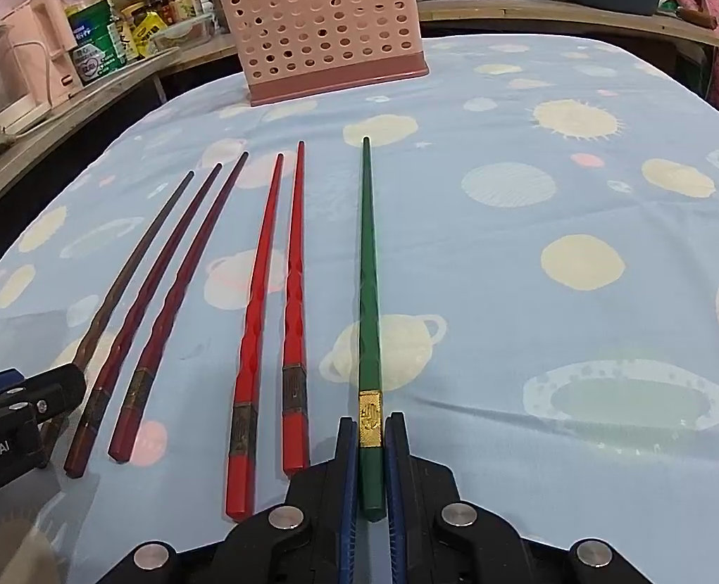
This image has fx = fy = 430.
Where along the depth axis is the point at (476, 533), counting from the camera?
6.4 centimeters

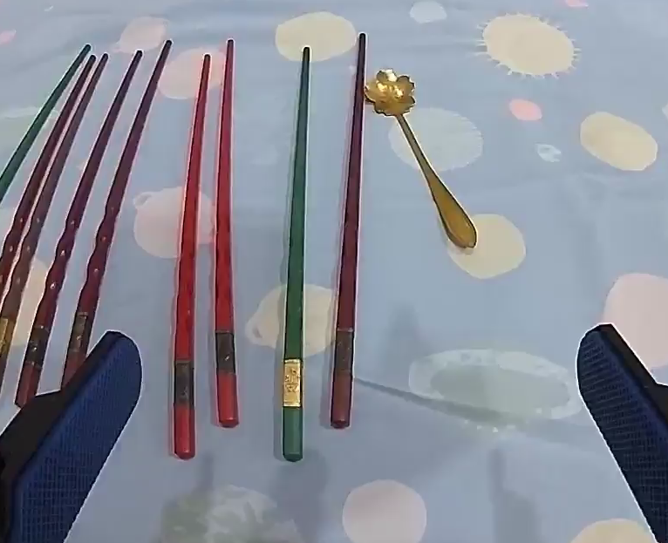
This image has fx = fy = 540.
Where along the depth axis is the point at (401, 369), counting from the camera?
21.2 centimeters

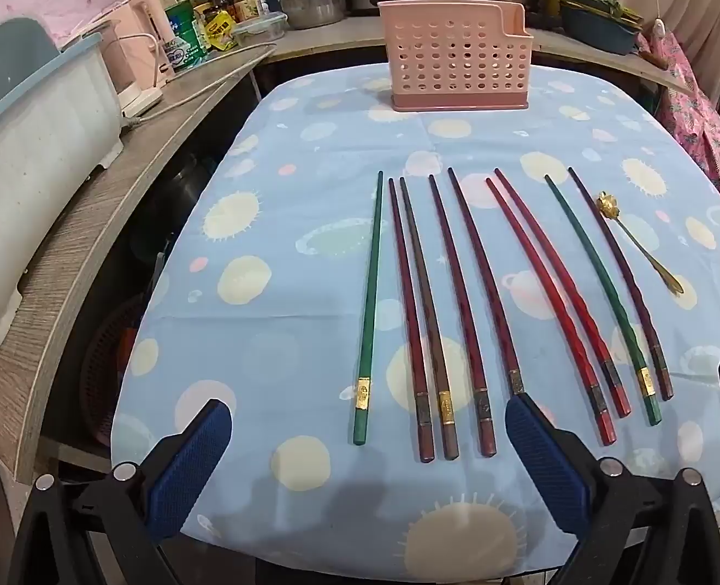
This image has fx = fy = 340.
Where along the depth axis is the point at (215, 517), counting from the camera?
15.8 centimeters

